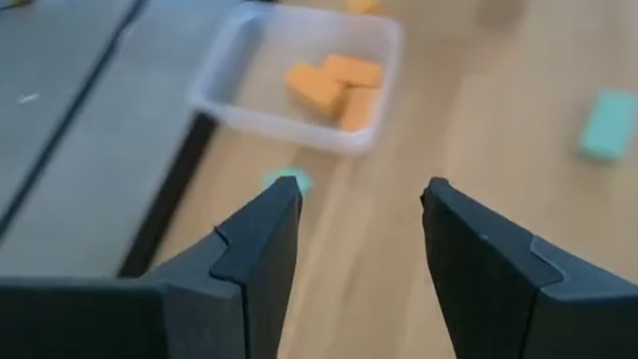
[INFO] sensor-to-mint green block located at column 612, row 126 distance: 36 cm.
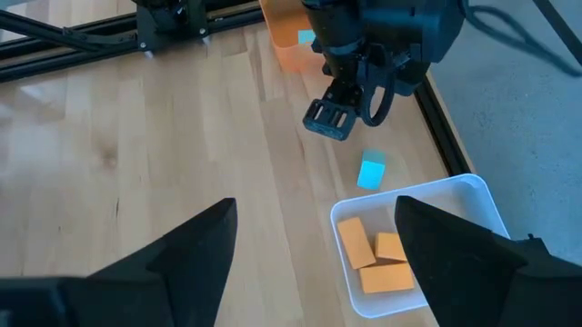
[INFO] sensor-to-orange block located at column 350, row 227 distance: 39 cm.
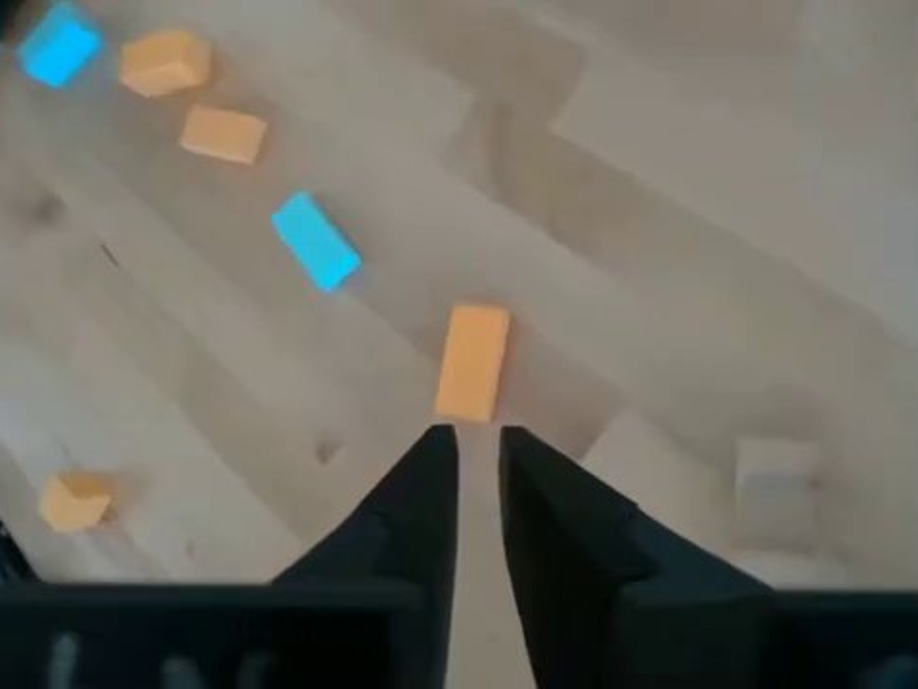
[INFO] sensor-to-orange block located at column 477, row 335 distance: 34 cm.
